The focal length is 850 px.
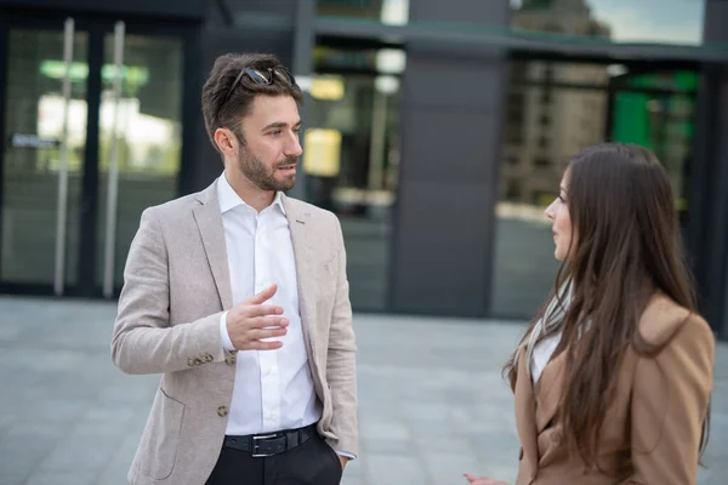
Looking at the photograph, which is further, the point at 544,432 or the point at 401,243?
the point at 401,243

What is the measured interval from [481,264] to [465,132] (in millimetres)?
1536

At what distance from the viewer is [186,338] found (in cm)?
203

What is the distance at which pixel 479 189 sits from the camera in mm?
9773

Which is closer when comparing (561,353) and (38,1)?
(561,353)

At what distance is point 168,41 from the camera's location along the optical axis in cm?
954

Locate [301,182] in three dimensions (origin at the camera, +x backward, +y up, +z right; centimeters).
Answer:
(-883, 63, -65)

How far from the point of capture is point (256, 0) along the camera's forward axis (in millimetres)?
9820

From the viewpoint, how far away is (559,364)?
1857 millimetres

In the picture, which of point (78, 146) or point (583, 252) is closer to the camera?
point (583, 252)

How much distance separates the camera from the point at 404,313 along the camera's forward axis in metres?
9.91

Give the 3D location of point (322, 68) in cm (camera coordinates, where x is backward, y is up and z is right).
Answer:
(-1001, 206, -49)

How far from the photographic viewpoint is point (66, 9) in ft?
30.2

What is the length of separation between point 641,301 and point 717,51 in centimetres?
854

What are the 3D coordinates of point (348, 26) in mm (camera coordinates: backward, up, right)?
(-9312, 2379, -167)

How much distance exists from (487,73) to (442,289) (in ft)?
8.32

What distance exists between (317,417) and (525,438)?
66cm

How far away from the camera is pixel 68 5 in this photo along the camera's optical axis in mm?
8938

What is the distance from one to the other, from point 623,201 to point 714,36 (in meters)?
9.16

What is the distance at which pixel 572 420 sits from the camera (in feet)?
5.85

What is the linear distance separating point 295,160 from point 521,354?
82 cm
